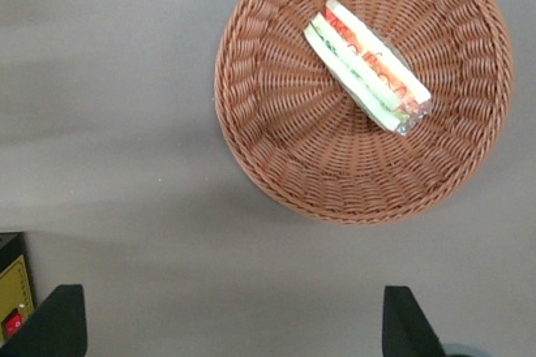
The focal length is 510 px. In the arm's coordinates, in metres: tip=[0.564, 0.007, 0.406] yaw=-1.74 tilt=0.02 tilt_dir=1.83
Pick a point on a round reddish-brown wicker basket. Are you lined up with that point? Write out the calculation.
Round reddish-brown wicker basket: at (300, 137)
Spot straight below the gripper: (270, 117)
Error right in the image ≈ 0.032 m
Error up in the image ≈ -0.024 m
Image right, in the arm's axes = (cos(yaw), sin(yaw)) = (cos(-1.74), sin(-1.74)) = (-0.168, -0.986)
Image up, in the arm's axes = (-sin(yaw), cos(yaw)) = (0.986, -0.168)
Move = error right × image right + error up × image up = 0.032 × (-0.168, -0.986) + (-0.024) × (0.986, -0.168) = (-0.029, -0.028) m
Target = tip + move = (0.564, 0.007) + (-0.029, -0.028) = (0.535, -0.021) m
Distance to move = √((-0.029)² + (-0.028)²) = 0.040 m
Lined up (within 0.02 m)? 0.040 ≥ 0.02, so no
